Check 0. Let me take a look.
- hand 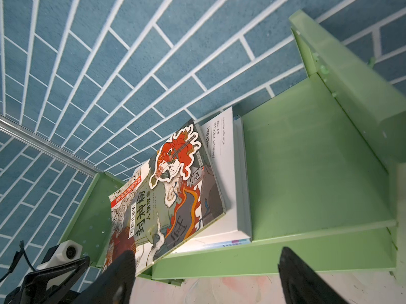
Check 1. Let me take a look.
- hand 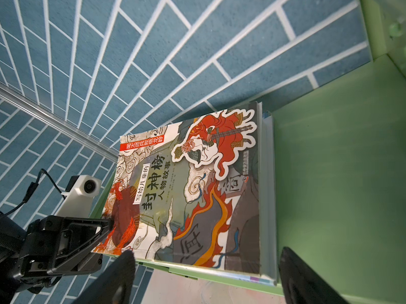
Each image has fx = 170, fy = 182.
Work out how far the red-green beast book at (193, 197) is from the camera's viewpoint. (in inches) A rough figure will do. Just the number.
8

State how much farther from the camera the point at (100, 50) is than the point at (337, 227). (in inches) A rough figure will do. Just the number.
6

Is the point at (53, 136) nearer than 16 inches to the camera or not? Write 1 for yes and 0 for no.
0

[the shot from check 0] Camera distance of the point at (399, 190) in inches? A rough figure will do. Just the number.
4

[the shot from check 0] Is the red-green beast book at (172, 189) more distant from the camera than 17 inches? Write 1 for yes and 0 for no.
0

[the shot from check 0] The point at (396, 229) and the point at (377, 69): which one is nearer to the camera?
point at (396, 229)

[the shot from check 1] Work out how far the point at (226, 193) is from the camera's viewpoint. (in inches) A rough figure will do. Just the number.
7

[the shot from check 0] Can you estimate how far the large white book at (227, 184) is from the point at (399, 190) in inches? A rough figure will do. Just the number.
5

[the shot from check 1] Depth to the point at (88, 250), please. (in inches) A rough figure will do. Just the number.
9

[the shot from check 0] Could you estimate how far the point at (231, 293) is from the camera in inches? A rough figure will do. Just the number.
16

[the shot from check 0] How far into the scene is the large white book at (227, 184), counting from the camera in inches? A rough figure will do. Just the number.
8

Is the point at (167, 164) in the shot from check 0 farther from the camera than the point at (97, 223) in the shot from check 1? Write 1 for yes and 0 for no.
1

